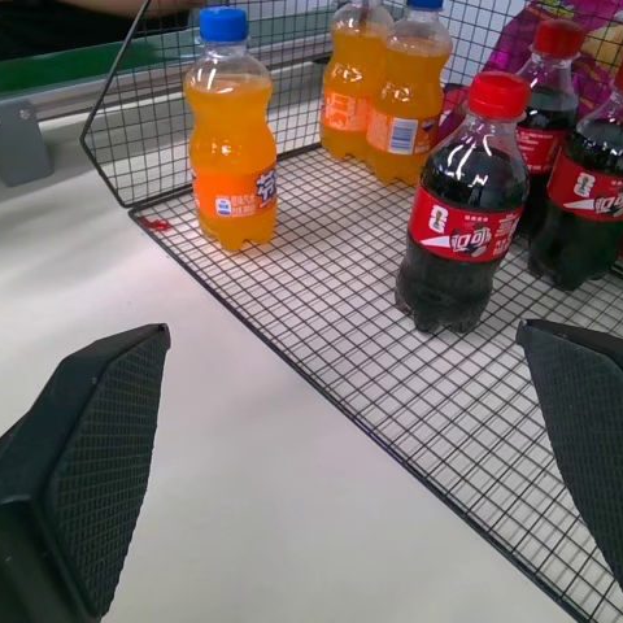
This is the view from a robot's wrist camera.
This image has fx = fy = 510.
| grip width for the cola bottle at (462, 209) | 6 cm |
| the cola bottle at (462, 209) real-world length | 15 cm |
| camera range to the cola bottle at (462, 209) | 28 cm |
